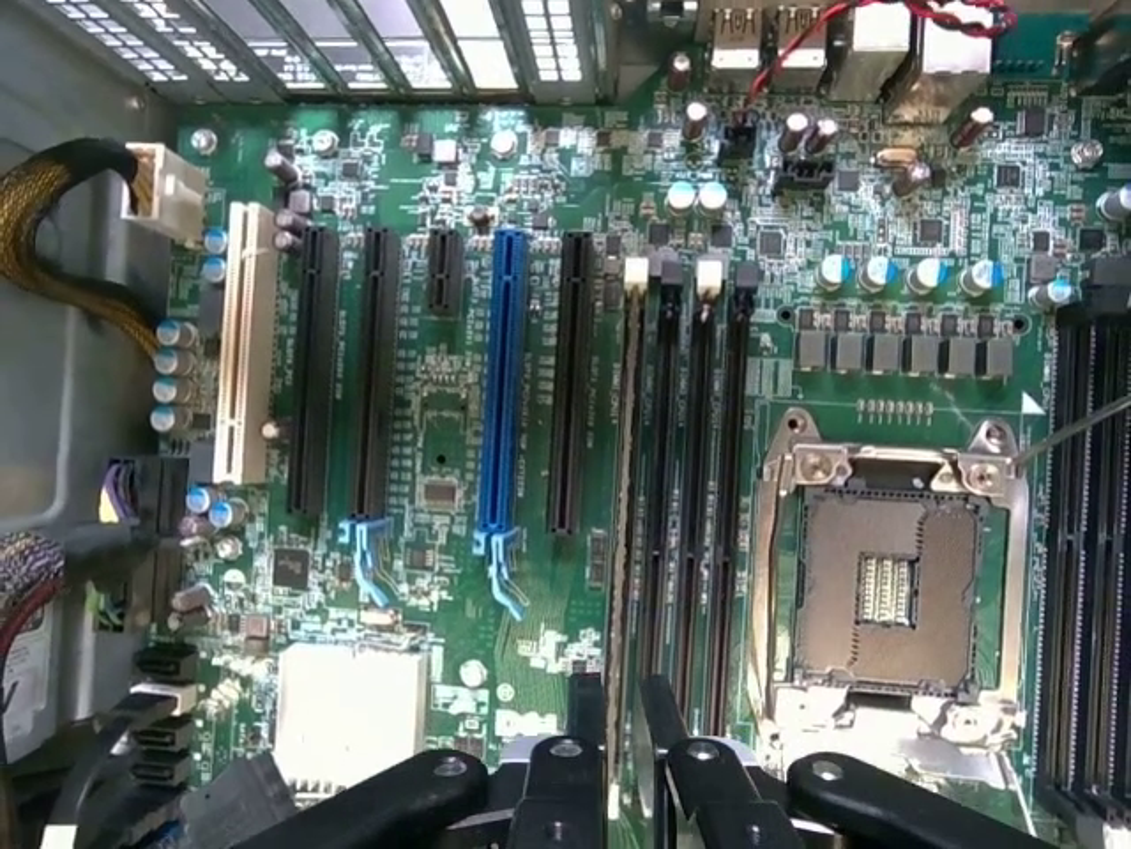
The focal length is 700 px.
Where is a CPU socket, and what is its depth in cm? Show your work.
Position in the image: (884, 584)
Edge pixels: (752, 588), (1023, 603)
Size in the image = √((1023 − 752)² + (603 − 588)²) = 271 px
Actual size ≈ 7.8 cm
Distance = focal length × actual size / size in the image = 700 × 7.8 / 271 = 20.1 cm
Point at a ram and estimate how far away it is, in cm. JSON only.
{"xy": [624, 513], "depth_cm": 20.9}
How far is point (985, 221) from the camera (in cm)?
20.3
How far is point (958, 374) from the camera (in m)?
0.199
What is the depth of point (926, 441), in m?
0.204
